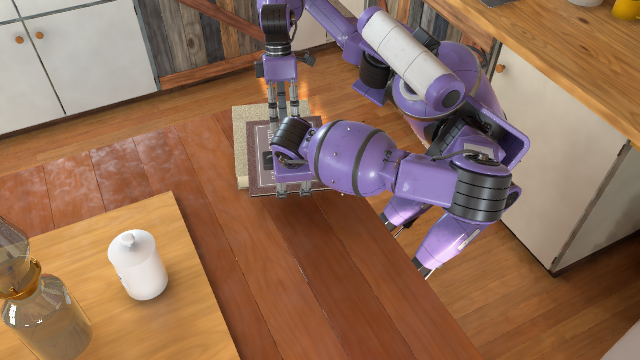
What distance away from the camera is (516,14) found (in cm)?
195.8

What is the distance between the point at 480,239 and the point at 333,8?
1.408 meters

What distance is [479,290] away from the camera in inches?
86.45

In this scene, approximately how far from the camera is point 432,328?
3.537 feet

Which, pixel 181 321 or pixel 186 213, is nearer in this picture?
pixel 181 321

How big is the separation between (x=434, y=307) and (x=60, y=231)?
879mm

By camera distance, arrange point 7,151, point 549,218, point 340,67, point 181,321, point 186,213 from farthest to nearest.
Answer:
point 340,67 > point 7,151 > point 549,218 > point 186,213 > point 181,321

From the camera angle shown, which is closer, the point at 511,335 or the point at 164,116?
the point at 511,335

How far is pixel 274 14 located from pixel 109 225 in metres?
0.633

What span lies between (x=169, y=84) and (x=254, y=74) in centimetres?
54.4

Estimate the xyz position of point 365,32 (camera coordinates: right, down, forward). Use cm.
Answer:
(10.6, -34.5, 120.4)

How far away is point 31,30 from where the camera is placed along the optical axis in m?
2.408

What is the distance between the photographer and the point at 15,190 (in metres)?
1.329

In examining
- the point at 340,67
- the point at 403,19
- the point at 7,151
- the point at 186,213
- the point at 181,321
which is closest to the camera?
the point at 181,321

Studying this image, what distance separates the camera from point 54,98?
2.684 metres

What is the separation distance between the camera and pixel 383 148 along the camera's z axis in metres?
0.831

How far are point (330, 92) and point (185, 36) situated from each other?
2.915 feet

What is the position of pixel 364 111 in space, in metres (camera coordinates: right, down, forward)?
(0.258, -0.398, 2.988)

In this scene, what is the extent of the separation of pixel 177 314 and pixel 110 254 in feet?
0.613

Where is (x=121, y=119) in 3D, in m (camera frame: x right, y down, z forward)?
(-1.129, -0.344, 2.926)

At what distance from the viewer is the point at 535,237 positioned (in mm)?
2150

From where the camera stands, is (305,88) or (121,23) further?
(305,88)

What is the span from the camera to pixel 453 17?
213.8cm
